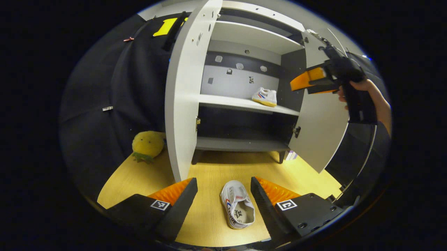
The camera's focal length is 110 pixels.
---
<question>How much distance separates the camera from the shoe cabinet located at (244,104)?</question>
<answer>395mm</answer>
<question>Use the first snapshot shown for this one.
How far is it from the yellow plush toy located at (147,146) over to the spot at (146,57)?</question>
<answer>716mm</answer>
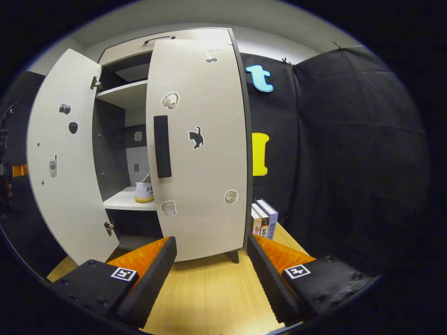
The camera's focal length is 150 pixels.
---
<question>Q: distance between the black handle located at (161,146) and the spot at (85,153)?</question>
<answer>282mm</answer>
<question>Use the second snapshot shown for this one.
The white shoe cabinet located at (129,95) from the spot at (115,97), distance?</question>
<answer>62mm</answer>
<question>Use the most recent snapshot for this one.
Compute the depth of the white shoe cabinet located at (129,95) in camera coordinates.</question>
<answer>430mm</answer>
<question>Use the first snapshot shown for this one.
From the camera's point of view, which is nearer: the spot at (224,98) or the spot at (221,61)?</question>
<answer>The spot at (224,98)</answer>
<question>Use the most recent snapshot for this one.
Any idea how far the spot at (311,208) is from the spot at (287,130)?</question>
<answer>659mm</answer>
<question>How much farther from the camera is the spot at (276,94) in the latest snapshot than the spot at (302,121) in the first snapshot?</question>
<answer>495mm</answer>
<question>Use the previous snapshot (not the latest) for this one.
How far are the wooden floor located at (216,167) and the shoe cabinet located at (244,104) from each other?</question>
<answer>340mm</answer>
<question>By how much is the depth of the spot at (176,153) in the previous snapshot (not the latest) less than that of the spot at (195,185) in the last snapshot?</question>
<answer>201mm</answer>
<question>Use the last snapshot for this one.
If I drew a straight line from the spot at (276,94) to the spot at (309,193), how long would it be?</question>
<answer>840mm</answer>
